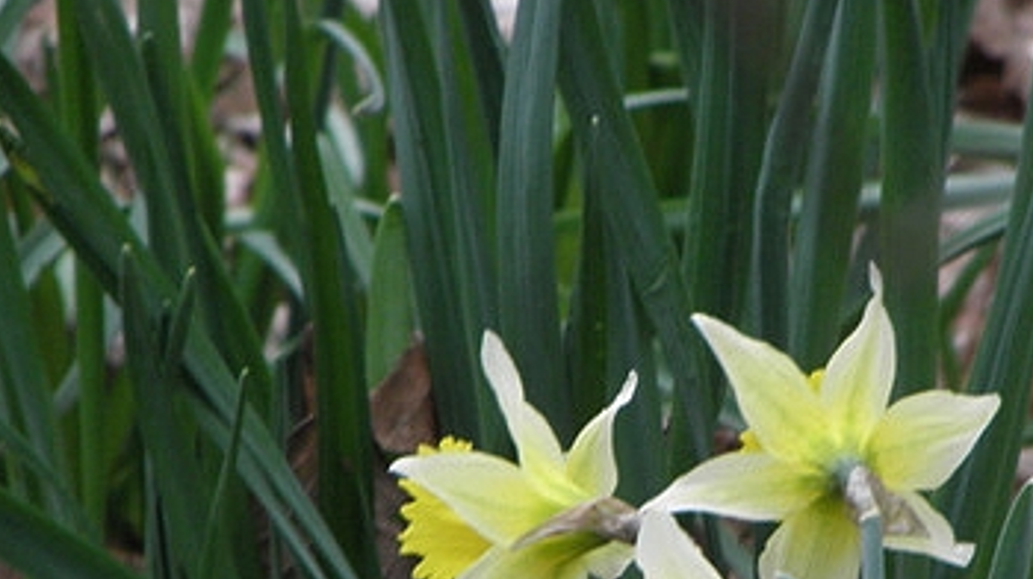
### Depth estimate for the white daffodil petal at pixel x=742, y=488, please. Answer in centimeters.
Maybe 56.1 centimeters.

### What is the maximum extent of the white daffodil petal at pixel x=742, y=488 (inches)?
1.2 inches.

